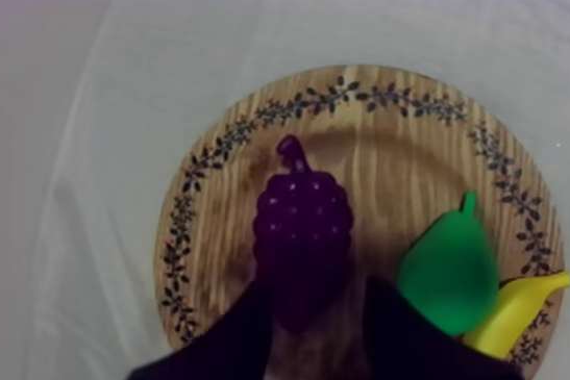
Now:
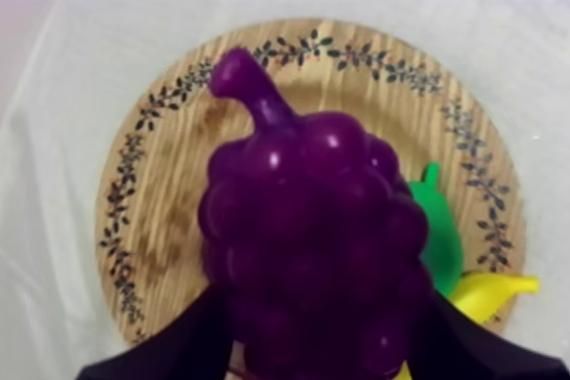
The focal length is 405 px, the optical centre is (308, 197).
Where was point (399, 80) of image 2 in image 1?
[426, 113]
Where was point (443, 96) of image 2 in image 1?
[468, 122]
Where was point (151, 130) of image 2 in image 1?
[198, 191]
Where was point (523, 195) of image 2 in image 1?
[554, 202]
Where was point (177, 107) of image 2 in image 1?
[221, 166]
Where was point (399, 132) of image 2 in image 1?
[433, 163]
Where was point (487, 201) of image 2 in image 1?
[522, 214]
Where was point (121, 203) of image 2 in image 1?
[178, 263]
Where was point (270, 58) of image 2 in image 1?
[303, 109]
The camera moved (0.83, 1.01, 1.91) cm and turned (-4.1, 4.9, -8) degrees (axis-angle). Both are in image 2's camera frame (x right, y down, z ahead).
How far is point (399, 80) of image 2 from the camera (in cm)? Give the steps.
Match in image 1: (426, 113)
Lens distortion: too large to triangulate
Depth ≈ 26.6 cm
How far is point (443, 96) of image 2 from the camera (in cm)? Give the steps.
Match in image 1: (468, 122)
Lens distortion: too large to triangulate
Depth ≈ 25.9 cm
